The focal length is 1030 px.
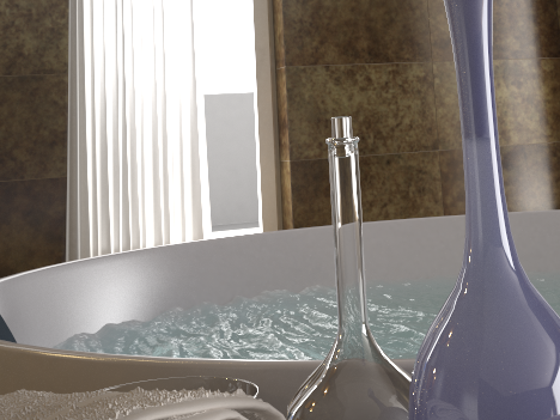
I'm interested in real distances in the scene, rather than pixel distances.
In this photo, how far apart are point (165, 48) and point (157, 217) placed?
0.60 meters

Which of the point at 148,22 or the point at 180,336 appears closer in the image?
the point at 180,336

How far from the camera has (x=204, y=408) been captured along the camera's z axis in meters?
0.73

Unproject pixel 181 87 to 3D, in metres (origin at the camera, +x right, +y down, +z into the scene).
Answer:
(-0.36, -0.44, 3.85)

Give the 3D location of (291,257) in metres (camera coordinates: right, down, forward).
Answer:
(0.03, 0.11, 2.58)

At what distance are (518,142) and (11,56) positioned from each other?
2.06 metres

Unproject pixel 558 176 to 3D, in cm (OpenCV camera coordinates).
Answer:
(117, -13, 441)

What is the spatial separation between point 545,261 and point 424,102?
1727mm

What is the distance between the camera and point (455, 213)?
4262 mm

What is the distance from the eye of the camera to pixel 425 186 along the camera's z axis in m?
4.22

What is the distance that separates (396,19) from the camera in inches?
164

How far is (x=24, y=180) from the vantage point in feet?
12.3

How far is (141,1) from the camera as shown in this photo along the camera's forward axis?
383cm

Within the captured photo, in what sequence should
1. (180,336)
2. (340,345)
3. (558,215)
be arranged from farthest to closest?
(558,215), (180,336), (340,345)

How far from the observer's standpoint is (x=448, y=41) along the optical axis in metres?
4.23

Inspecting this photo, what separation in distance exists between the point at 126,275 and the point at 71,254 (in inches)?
58.6

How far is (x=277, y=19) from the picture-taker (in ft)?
13.4

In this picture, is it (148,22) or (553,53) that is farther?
(553,53)

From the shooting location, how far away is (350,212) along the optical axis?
2.91ft

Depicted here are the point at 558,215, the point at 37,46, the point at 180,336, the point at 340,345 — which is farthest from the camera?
the point at 37,46

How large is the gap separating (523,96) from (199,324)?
2574mm

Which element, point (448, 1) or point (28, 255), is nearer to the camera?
point (448, 1)

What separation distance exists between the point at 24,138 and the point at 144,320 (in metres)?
1.65
